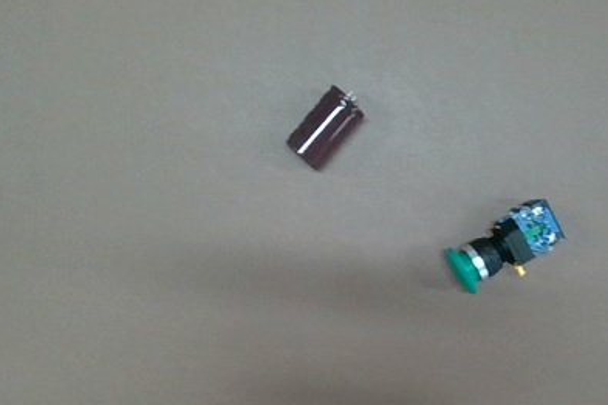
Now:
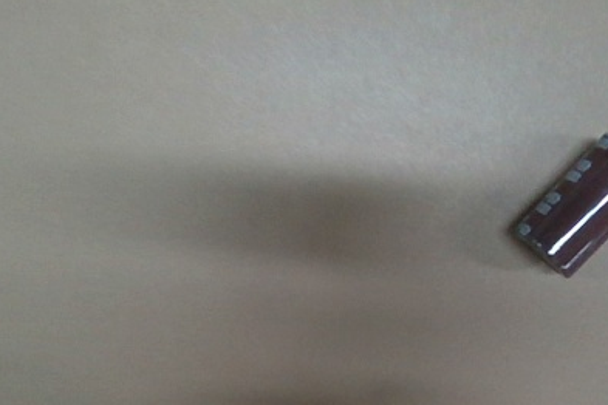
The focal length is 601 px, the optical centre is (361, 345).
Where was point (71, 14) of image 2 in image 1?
[36, 18]
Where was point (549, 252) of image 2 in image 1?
[299, 152]
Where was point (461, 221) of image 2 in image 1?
[261, 140]
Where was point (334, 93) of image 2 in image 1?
[184, 64]
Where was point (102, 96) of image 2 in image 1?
[53, 64]
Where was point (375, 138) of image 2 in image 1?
[208, 90]
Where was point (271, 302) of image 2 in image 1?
[151, 189]
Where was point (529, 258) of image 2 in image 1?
[299, 162]
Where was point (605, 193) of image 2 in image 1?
[326, 119]
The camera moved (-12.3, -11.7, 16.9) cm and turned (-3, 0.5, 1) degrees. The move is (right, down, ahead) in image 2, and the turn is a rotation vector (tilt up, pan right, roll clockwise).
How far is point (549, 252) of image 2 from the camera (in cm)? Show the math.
Same point in image 1: (299, 152)
Lens distortion: small
Corrected for the turn = (299, 152) rotated by (3, -0.5, -1) degrees = (289, 118)
Parallax in x = 289 - 549 = -260 px
Pixels from centre = 289 - 361 = -72 px
Depth = (focal length · move right - pixels from centre · move ahead) / parallax = (601 · (-12.3) - (-72) · 16.9) / (-260) = (-7392.3 - (-1216.8)) / (-260) = -6175.5 / (-260) = 23.8 cm
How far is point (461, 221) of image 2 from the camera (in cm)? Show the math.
Same point in image 1: (261, 140)
Lens distortion: small
Corrected for the turn = (261, 140) rotated by (3, -0.5, -1) degrees = (250, 106)
Parallax in x = 250 - 461 = -211 px
Pixels from centre = 250 - 361 = -111 px
Depth = (focal length · move right - pixels from centre · move ahead) / parallax = (601 · (-12.3) - (-111) · 16.9) / (-211) = (-7392.3 - (-1875.9)) / (-211) = -5516.4 / (-211) = 26.1 cm
